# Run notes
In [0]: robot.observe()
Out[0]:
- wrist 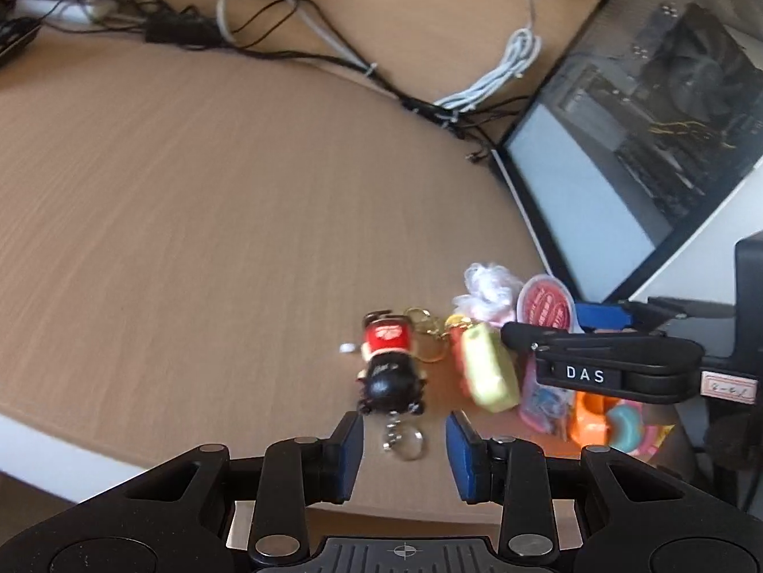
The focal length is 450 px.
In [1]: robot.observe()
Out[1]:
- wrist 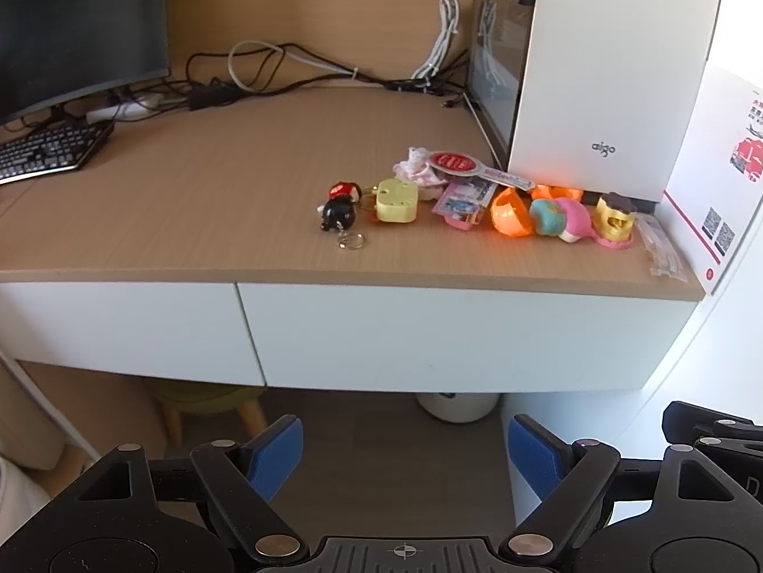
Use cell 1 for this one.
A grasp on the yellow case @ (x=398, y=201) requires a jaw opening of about 3.9 cm.
